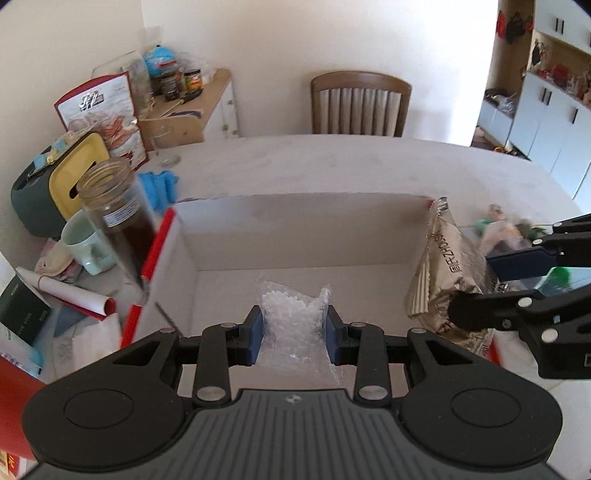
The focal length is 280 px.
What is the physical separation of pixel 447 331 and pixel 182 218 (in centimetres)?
26.4

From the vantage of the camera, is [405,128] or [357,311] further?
[405,128]

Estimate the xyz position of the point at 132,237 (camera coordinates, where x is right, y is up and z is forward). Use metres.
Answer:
(-0.153, 0.009, 0.230)

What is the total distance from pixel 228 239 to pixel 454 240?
231 millimetres

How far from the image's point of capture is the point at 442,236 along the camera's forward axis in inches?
6.01

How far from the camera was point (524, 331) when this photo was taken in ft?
0.29

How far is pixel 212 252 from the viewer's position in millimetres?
317

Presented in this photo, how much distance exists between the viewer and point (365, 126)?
1159mm

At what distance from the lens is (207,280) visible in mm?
330

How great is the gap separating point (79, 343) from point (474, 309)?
0.41 metres

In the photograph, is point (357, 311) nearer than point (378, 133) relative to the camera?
Yes

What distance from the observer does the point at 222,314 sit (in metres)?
0.30

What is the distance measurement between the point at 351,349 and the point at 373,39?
1.26 metres

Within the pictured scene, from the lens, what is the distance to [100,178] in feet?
0.64

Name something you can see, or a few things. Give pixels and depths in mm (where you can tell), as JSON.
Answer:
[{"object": "glass jar", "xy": [113, 207]}, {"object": "wooden chair", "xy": [360, 103], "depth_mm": 1084}, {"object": "yellow tissue holder", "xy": [74, 177], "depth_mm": 346}, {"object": "green mug", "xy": [85, 243], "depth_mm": 280}]

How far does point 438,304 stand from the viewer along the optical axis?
0.420 ft

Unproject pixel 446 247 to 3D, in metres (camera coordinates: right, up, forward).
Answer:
(0.090, 0.000, 0.146)
